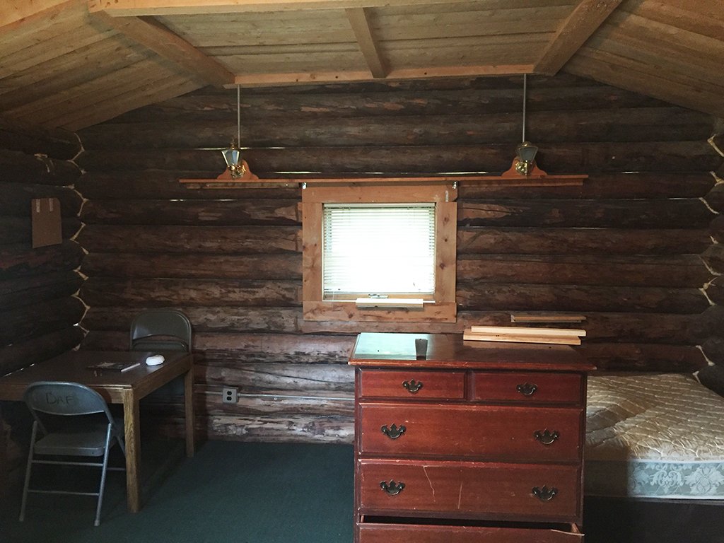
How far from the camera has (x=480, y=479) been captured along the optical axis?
103 inches

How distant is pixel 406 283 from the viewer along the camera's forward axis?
4.60 metres

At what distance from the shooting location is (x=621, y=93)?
4.29m

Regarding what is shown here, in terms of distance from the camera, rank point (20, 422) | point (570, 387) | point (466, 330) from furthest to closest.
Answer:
point (20, 422)
point (466, 330)
point (570, 387)

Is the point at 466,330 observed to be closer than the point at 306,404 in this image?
Yes

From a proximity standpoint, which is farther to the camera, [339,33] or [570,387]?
[339,33]

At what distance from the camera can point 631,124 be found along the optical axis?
4.29 m

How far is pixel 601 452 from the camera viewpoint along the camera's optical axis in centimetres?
300

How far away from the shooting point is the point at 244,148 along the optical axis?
4621mm

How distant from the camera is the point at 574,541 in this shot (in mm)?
2557

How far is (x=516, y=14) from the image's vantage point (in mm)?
3291

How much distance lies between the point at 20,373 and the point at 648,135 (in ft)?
17.0

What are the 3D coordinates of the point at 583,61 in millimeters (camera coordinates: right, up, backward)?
(1692, 1606, -4004)

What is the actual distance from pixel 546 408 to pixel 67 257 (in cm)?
413

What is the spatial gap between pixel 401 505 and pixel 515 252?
2.52m

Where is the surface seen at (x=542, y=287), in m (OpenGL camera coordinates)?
(1.53, -0.13, -4.45)

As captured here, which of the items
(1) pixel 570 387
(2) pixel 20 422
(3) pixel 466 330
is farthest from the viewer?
(2) pixel 20 422

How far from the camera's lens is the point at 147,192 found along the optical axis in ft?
15.5

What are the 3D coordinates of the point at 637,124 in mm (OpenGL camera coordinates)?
(2252, 1200, -4289)

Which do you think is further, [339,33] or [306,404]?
[306,404]

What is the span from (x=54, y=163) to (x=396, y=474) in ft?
12.6

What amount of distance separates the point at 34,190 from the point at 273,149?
195 cm

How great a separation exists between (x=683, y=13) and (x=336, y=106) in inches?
101
